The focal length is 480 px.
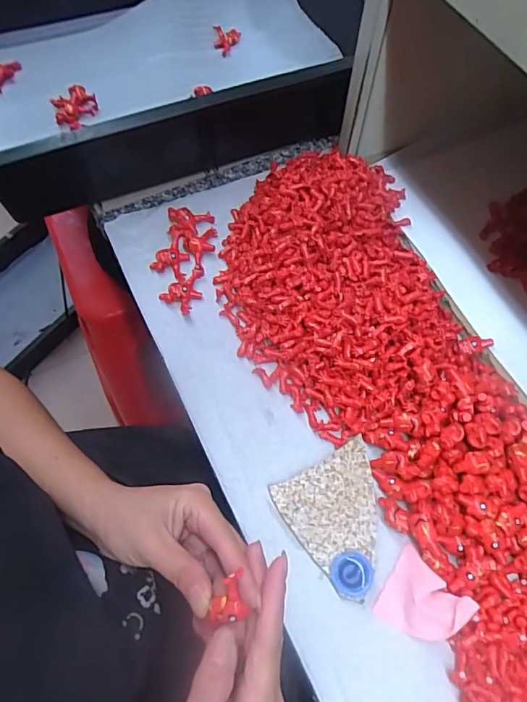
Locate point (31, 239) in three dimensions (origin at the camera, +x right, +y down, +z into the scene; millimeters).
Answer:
(-596, -287, 1238)

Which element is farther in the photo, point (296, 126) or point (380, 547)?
point (296, 126)

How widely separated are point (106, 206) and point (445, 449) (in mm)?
397

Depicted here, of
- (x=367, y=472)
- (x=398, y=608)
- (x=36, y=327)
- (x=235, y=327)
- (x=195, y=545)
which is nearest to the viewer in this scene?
(x=195, y=545)

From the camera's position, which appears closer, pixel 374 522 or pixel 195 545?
pixel 195 545

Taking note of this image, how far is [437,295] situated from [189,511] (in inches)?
11.51

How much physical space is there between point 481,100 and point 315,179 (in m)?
0.176

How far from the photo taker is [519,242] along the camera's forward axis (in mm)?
464

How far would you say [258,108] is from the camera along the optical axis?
452 mm

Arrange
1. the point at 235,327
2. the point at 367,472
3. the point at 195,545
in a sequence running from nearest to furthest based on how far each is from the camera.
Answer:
the point at 195,545 < the point at 367,472 < the point at 235,327

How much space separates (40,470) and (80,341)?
37.47 inches

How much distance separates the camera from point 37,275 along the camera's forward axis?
1.262 meters

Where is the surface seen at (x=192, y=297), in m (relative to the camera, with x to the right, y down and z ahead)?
(-0.067, -0.051, 0.457)

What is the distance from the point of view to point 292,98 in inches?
17.55

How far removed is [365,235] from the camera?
0.470 meters

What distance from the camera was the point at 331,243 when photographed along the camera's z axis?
452mm

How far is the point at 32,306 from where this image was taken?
1259mm

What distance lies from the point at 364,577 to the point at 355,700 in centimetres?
7.6

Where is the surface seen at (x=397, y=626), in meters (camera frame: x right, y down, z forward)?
(0.095, 0.195, 0.342)

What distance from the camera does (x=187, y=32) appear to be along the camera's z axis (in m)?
0.591

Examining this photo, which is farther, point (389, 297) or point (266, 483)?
point (389, 297)

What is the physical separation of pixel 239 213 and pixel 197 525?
323 millimetres

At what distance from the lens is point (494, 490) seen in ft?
1.187
